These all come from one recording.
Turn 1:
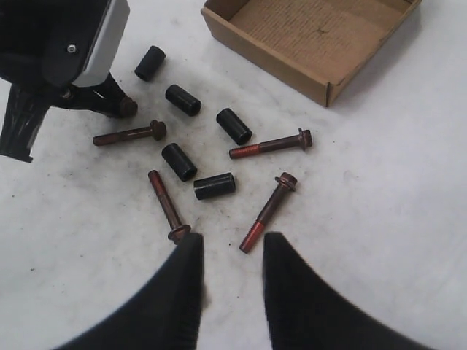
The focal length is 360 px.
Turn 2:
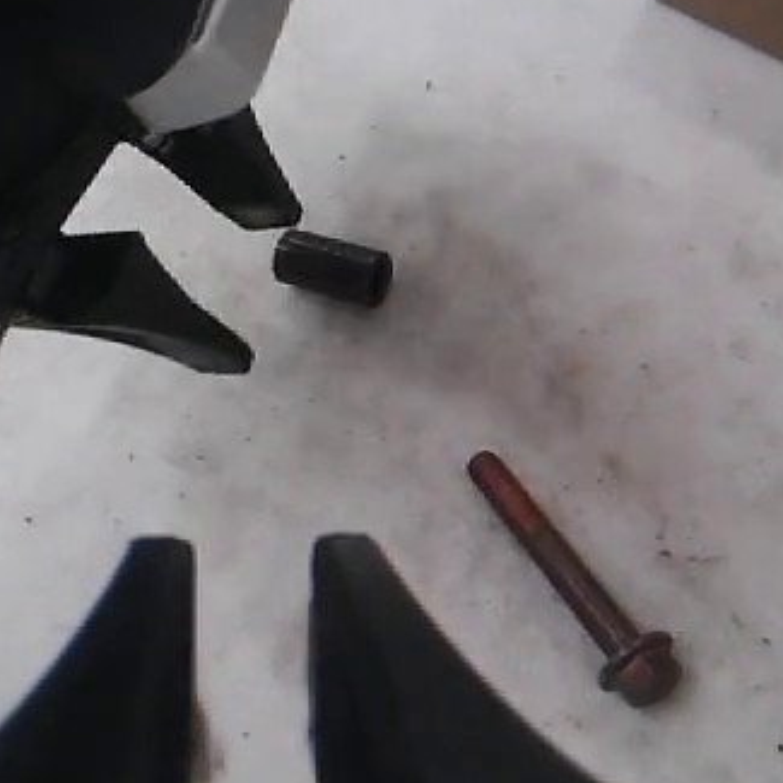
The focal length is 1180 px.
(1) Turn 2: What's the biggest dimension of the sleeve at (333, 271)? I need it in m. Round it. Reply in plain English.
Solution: 0.04 metres or so.
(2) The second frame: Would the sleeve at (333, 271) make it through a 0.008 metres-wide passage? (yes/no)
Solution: no
